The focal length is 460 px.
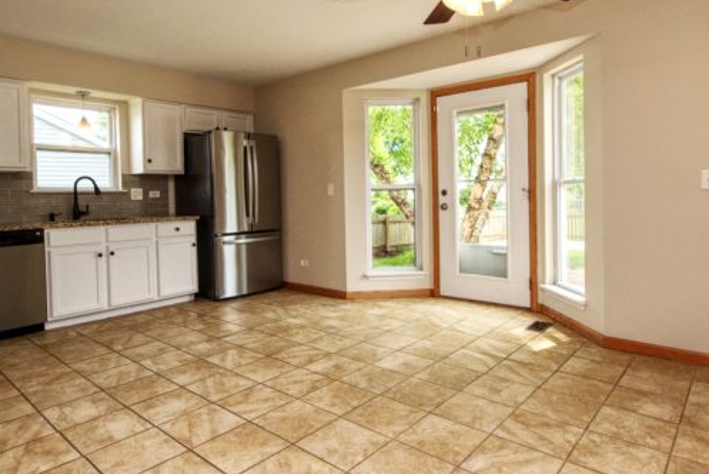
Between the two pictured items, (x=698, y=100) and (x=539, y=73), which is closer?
(x=698, y=100)

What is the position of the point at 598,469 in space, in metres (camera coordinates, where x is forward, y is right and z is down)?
(1.89, 0.94, 0.90)

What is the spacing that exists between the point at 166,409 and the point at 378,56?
3.50 m

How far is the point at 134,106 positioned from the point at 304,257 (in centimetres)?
240

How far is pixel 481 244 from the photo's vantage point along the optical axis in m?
4.51

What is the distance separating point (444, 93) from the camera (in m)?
4.54

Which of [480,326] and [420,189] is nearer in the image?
[480,326]

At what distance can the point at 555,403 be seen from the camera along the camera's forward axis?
96.6 inches

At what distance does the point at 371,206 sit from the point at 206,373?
8.45 feet

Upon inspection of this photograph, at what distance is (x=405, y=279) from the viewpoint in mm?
4859

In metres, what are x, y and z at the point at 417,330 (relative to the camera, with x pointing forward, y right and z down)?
(3.71, 0.49, 0.73)

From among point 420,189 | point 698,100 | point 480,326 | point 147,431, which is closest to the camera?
point 147,431

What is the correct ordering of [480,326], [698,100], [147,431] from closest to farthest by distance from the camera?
[147,431] < [698,100] < [480,326]

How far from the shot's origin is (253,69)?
15.7ft

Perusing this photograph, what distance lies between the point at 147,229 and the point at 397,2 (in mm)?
3011

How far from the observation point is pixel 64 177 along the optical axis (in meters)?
4.29

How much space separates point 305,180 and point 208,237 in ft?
4.03

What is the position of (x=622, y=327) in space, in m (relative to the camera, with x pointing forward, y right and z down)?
(3.26, 1.81, 0.61)

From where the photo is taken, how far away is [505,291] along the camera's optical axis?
14.4 ft

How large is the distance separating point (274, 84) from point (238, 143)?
3.46ft

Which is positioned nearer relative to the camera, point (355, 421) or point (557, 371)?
point (355, 421)

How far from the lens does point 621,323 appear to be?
3.26m

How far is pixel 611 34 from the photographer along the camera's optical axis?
122 inches
